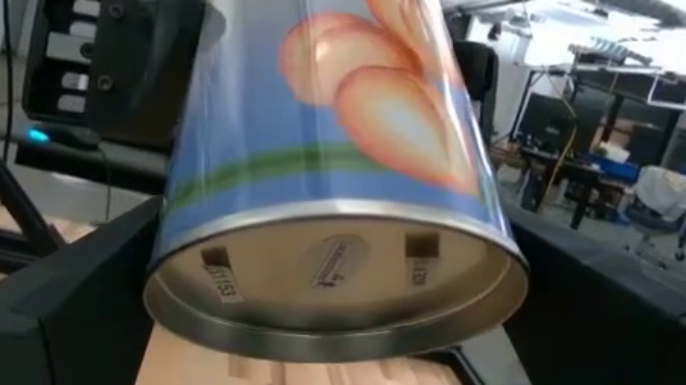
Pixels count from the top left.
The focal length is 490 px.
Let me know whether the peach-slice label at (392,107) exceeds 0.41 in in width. Yes.
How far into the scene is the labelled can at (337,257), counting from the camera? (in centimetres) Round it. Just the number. 8
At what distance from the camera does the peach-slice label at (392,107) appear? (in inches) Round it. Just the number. 3
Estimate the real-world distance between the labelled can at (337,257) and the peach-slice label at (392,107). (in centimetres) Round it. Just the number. 3
